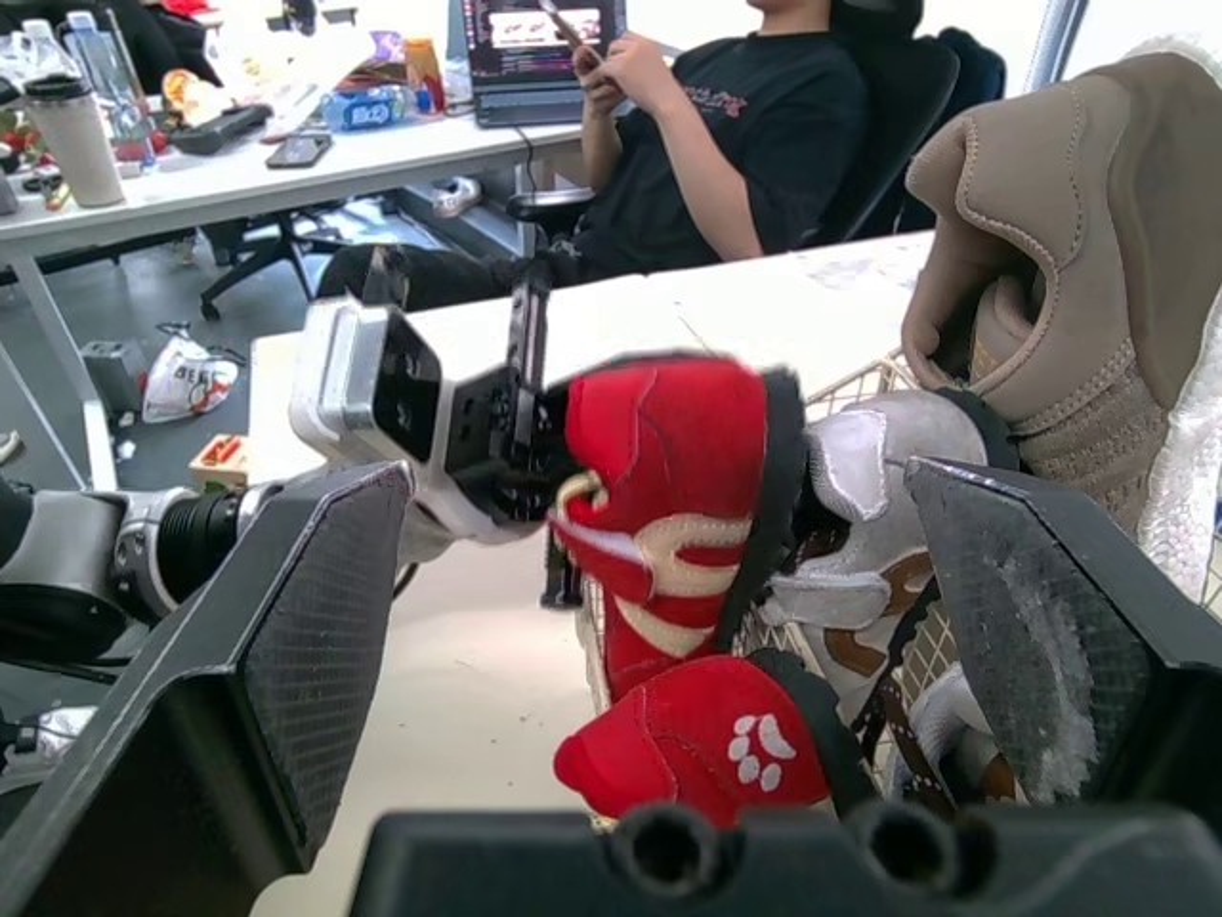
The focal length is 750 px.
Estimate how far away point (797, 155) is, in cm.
100.1
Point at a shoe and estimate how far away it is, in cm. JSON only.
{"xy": [676, 520], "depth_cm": 20.2}
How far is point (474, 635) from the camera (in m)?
0.427
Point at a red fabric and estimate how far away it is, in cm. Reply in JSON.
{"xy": [673, 744], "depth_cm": 17.4}
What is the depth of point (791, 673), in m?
0.188
